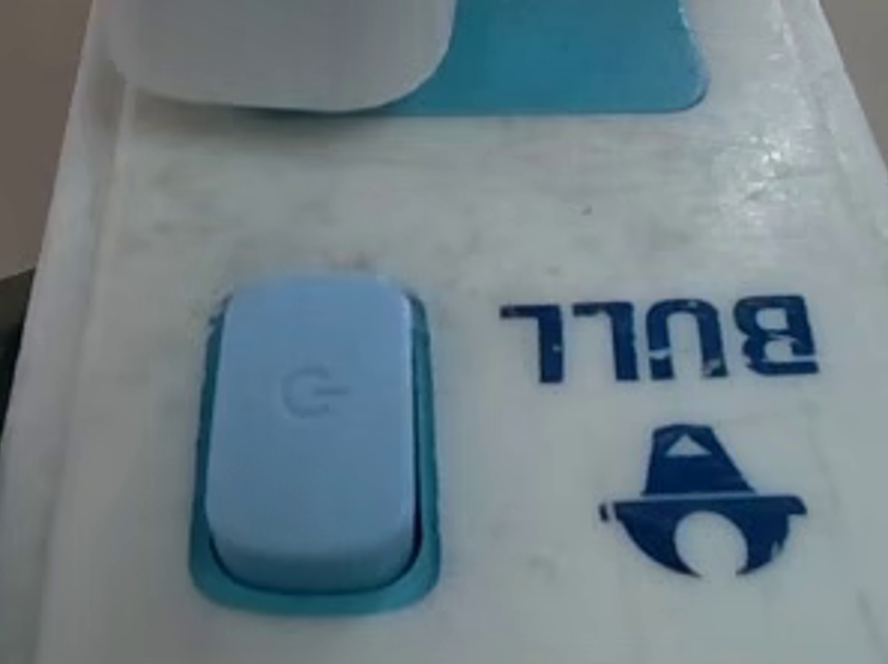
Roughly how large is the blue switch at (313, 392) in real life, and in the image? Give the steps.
Actual size: about 1.8 cm
Opposite edges: (313, 276), (313, 596)
Size in the image = 596 - 276 = 320 px
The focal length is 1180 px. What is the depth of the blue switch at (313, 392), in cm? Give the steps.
Depth = focal length * actual size / size in the image = 1180 * 1.8 / 320 = 6.6 cm
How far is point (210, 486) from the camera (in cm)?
6.2
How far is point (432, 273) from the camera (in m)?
0.073
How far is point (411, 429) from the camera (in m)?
0.064
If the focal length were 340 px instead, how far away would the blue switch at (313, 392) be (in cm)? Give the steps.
Depth = focal length * actual size / size in the image = 340 * 1.8 / 320 = 1.9 cm
